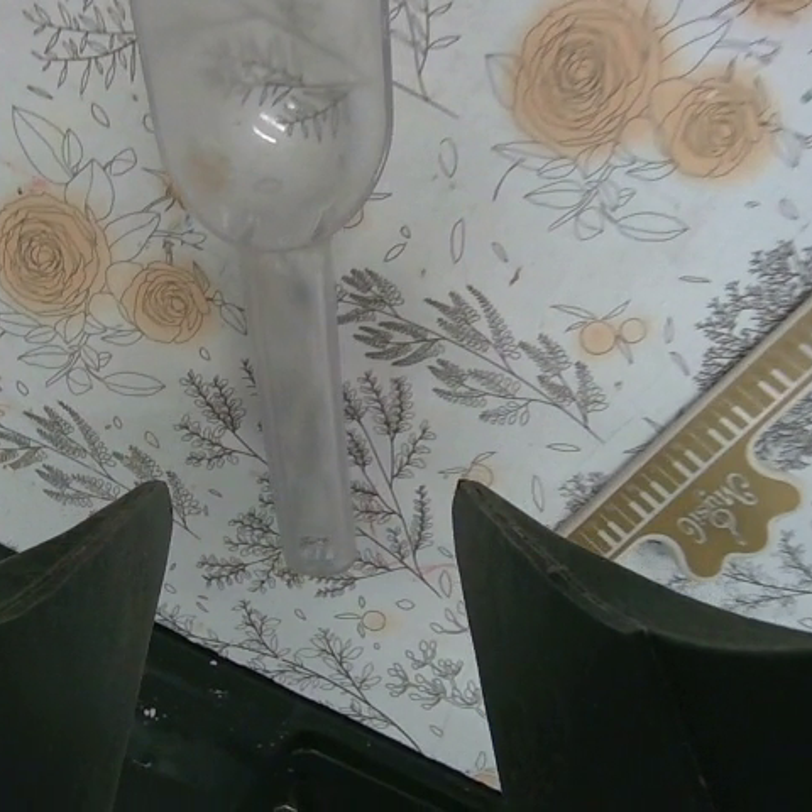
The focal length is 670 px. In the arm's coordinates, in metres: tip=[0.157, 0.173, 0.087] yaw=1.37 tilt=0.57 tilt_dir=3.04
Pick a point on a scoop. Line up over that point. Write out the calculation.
Scoop: at (269, 92)
Going straight down, the gripper lands at: (329, 400)
Gap right in the image ~ -0.018 m
Gap up in the image ~ 0.094 m
Image right, in the arm's axes = (cos(yaw), sin(yaw)) = (cos(1.37), sin(1.37)) = (0.199, 0.980)
Image up, in the arm's axes = (-sin(yaw), cos(yaw)) = (-0.980, 0.199)
Move = gap right * image right + gap up * image up = -0.018 * (0.199, 0.980) + 0.094 * (-0.980, 0.199) = (-0.096, 0.001) m
Target = tip + move = (0.157, 0.173) + (-0.096, 0.001) = (0.061, 0.174) m
Length of the move = sqrt((-0.096)**2 + 0.001**2) = 0.096 m
Lined up already (within 0.02 m)? 0.096 >= 0.02, so no
